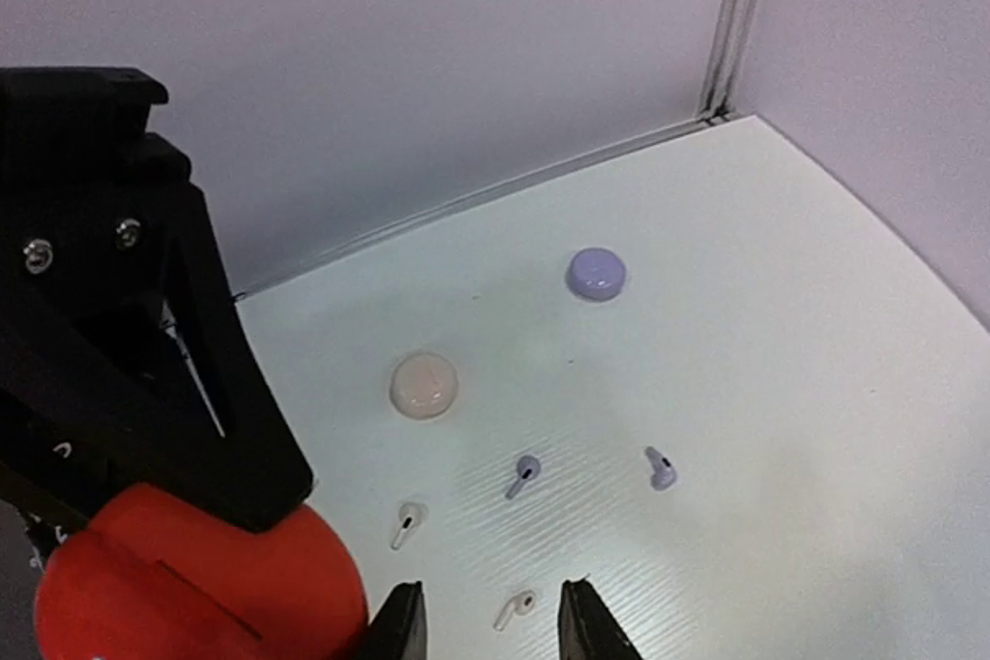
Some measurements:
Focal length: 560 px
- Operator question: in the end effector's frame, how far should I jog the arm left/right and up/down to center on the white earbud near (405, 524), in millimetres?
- left: 52 millimetres, down: 182 millimetres
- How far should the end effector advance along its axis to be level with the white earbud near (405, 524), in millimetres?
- 199 millimetres
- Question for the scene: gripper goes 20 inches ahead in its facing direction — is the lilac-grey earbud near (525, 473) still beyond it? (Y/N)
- N
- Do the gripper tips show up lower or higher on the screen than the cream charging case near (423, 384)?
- lower
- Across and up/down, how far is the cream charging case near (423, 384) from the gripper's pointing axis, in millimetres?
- left: 44 millimetres, down: 129 millimetres
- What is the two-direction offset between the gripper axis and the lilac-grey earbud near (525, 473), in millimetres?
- right: 28 millimetres, down: 165 millimetres
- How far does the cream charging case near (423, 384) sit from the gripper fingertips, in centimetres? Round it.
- 32 centimetres
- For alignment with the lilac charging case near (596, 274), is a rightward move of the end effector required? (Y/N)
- Y
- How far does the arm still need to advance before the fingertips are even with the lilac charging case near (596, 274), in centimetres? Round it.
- 37 centimetres
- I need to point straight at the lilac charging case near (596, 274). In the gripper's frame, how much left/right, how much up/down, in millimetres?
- right: 95 millimetres, down: 74 millimetres
